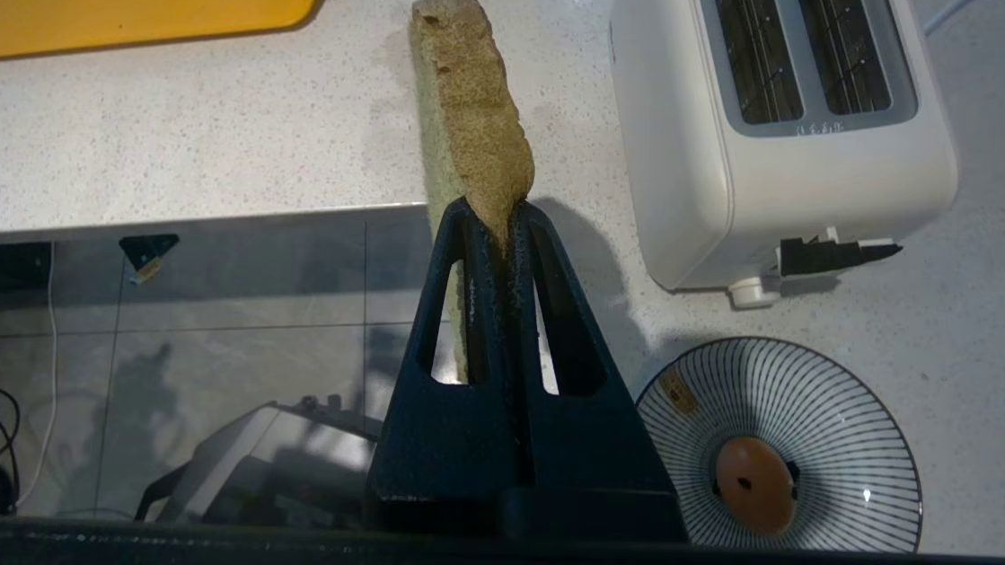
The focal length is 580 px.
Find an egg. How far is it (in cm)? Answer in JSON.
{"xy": [755, 473], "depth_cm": 35.2}
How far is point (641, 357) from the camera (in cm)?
42.1
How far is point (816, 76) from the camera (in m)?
0.29
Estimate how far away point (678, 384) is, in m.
0.40
